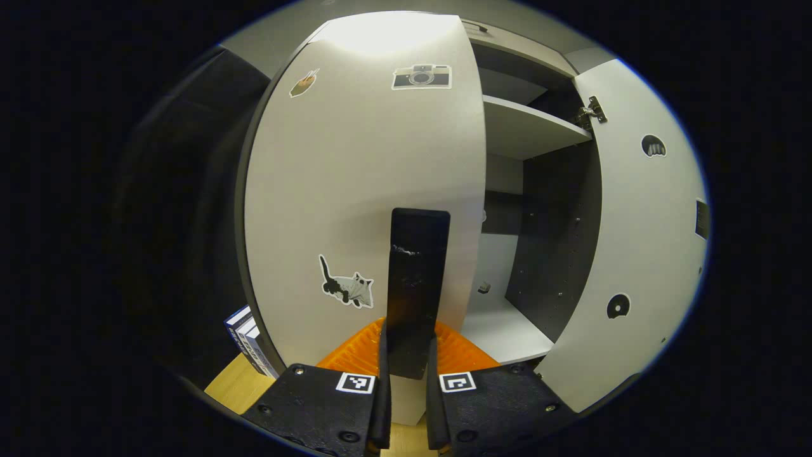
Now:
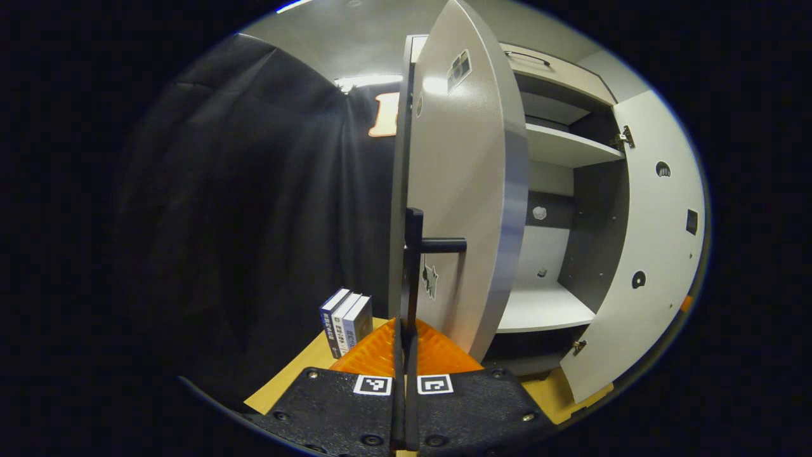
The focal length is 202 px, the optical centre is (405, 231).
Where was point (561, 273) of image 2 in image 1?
[508, 289]
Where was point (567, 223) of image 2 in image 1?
[515, 228]
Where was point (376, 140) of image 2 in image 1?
hidden
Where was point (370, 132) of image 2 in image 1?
hidden
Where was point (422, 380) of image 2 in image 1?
on the gripper
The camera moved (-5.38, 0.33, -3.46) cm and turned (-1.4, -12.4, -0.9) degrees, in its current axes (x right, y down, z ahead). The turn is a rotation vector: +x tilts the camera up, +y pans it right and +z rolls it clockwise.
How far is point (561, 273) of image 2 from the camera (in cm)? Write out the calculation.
Match in image 1: (508, 289)
Lens distortion: too large to triangulate
Estimated depth ≈ 17.2 cm
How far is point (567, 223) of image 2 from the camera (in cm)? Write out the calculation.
Match in image 1: (515, 228)
Lens distortion: too large to triangulate
Estimated depth ≈ 15.9 cm
